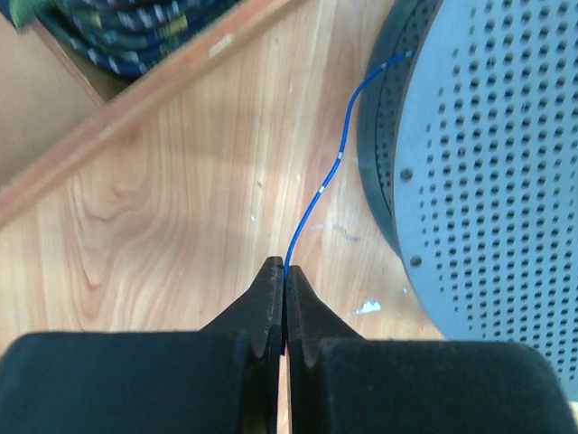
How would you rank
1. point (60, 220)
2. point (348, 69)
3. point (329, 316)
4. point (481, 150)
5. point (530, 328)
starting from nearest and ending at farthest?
point (329, 316), point (481, 150), point (530, 328), point (348, 69), point (60, 220)

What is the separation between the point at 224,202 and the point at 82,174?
0.07 meters

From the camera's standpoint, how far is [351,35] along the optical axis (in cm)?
16.3

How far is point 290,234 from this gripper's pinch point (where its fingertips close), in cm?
4.8

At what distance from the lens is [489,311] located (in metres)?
0.13

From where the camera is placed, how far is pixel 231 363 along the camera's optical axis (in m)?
0.03

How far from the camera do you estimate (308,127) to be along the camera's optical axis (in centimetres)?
17.7

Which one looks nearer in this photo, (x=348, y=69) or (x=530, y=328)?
(x=530, y=328)

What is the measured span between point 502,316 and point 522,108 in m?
0.07

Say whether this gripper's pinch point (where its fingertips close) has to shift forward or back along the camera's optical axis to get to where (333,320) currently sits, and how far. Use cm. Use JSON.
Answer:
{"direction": "back", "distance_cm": 6.0}

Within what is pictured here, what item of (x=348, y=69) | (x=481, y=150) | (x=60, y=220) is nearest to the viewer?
(x=481, y=150)

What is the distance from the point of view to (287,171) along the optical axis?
18.4cm

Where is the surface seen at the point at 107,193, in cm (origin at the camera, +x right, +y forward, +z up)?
(-8.7, 18.7, 1.1)

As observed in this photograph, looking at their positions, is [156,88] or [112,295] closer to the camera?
[156,88]

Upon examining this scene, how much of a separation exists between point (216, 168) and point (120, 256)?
0.07 metres

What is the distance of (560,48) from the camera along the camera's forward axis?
0.10 metres

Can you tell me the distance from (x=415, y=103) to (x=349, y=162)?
0.07 metres

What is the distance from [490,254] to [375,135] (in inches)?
2.94

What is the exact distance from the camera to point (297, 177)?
0.608 feet

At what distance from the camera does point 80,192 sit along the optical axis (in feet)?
0.61

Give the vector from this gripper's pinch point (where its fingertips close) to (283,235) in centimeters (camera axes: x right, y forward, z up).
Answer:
(-0.1, 4.7, 1.1)

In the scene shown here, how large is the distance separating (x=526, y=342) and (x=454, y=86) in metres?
0.10

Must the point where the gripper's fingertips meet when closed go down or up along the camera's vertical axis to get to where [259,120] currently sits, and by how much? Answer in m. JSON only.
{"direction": "up", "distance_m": 0.063}

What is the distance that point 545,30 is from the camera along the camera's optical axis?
102 millimetres

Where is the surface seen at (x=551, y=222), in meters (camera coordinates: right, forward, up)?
(0.082, 0.122, -0.002)

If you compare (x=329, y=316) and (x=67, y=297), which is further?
(x=67, y=297)

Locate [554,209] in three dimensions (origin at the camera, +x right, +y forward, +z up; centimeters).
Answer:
(8.2, 12.0, 0.2)
